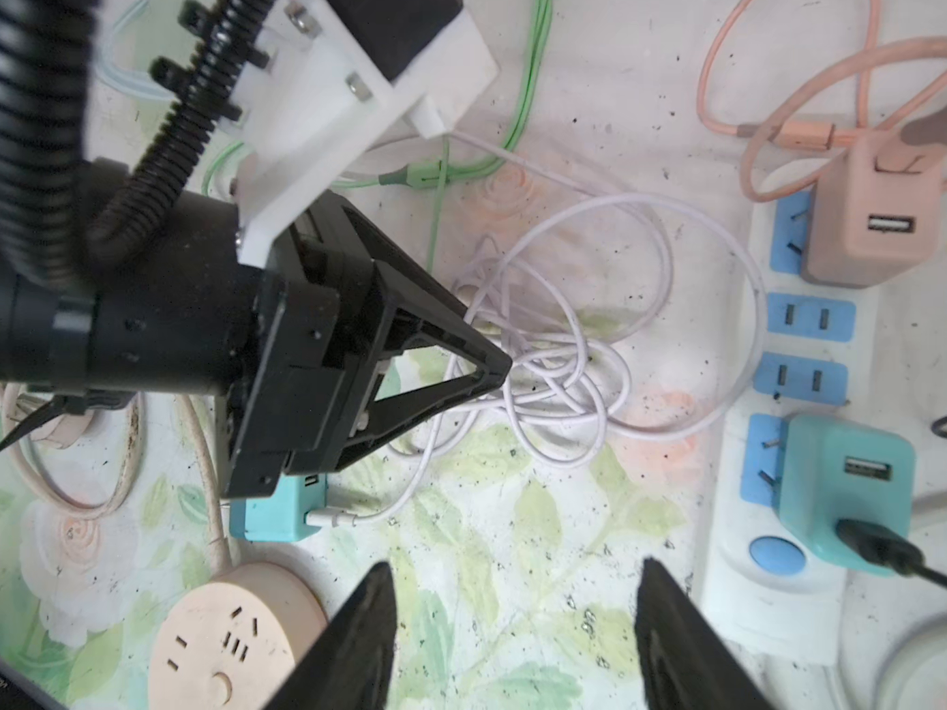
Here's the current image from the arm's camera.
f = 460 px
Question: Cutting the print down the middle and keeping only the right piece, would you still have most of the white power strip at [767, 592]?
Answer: yes

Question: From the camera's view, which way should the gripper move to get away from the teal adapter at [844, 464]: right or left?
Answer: left

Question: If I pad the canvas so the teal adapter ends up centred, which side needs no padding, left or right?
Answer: left

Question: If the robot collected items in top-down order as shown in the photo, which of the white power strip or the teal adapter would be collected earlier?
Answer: the teal adapter

